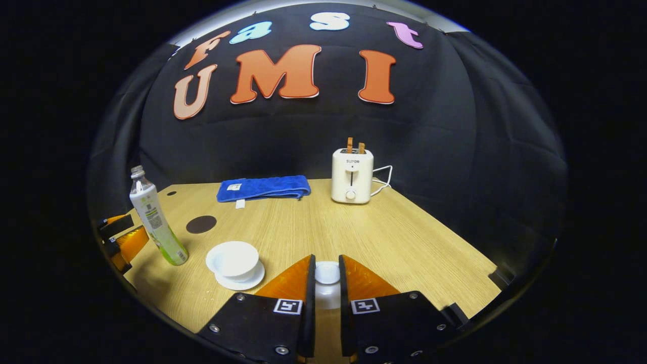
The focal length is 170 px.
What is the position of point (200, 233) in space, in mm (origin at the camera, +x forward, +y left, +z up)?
(319, 321, -138)

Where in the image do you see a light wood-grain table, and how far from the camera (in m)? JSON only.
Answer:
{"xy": [394, 237], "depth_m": 0.339}

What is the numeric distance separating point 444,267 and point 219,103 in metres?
0.989

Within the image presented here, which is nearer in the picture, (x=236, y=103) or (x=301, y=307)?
(x=301, y=307)

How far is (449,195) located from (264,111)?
1.020m

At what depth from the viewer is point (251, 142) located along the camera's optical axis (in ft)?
2.140

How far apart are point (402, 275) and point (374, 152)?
2.157ft

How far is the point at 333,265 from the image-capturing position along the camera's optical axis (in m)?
0.132

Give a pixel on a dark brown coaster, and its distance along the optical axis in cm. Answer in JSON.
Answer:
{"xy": [200, 224], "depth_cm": 36.0}

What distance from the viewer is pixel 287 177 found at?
713 millimetres

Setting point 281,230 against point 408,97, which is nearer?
point 281,230

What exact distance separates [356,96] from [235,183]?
68.5 centimetres

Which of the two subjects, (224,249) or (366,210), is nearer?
(224,249)

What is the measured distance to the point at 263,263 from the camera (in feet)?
0.835

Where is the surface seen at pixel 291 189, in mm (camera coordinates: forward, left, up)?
(595, 116, -10)

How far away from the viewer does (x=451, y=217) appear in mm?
687

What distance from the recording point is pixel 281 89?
547 millimetres

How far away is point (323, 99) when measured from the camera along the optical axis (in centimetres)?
59.8

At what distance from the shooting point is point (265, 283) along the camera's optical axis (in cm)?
20.2
